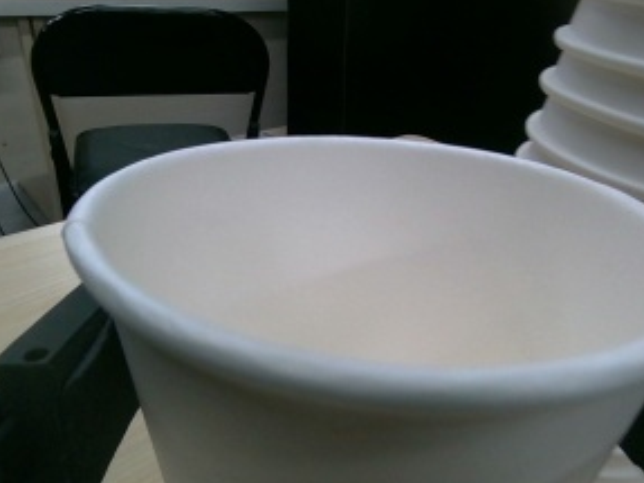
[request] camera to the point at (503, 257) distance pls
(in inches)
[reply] 3.9 inches
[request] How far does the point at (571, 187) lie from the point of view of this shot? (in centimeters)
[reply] 9.2 centimeters
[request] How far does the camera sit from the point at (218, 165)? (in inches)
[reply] 3.7 inches
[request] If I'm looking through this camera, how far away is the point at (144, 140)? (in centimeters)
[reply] 121.6 centimeters
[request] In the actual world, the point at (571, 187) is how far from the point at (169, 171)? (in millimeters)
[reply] 74 millimeters
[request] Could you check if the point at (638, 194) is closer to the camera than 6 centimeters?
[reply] No
